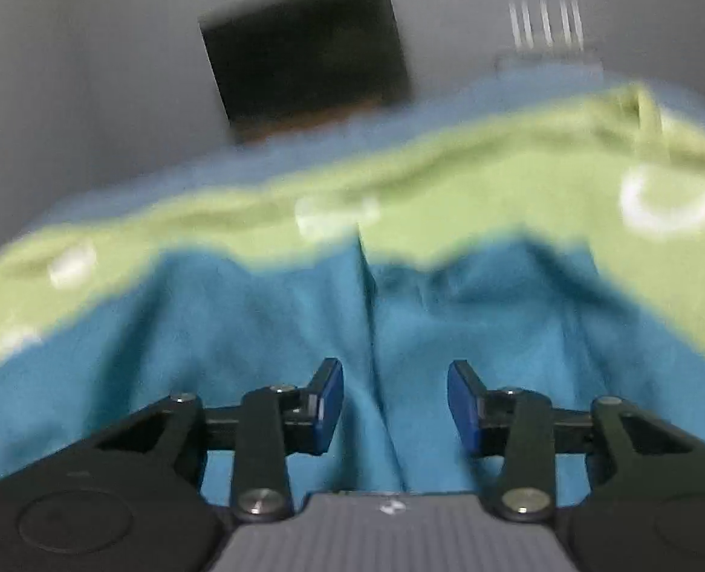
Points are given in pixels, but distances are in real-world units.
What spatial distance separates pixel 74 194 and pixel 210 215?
7.055 ft

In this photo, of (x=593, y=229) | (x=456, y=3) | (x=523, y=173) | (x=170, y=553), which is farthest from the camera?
(x=456, y=3)

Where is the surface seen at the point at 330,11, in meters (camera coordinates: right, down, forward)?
(-0.107, -1.079, 1.550)

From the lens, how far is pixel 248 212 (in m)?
0.572

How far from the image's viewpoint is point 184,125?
209.8 centimetres

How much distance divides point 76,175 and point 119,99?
19.79 inches

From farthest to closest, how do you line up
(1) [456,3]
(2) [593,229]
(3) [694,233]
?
(1) [456,3] > (2) [593,229] > (3) [694,233]

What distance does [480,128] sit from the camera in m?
0.513

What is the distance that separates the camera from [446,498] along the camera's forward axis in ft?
0.194

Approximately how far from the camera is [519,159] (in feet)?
1.475

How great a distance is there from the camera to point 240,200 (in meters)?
0.605

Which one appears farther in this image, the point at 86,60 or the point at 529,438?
the point at 86,60

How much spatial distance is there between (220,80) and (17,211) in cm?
123.6

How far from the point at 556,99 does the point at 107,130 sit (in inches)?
95.92

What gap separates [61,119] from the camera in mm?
2045

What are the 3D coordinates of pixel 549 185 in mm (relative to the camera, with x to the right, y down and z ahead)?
(183, -93, 389)

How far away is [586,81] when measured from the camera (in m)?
0.625

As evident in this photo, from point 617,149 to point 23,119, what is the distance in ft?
8.329

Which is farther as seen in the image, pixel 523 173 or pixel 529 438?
pixel 523 173

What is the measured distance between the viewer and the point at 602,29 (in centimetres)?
138.7

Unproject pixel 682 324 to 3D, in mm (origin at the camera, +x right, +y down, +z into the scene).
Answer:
(191, 25, 213)

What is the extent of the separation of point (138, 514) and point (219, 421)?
4.0 cm
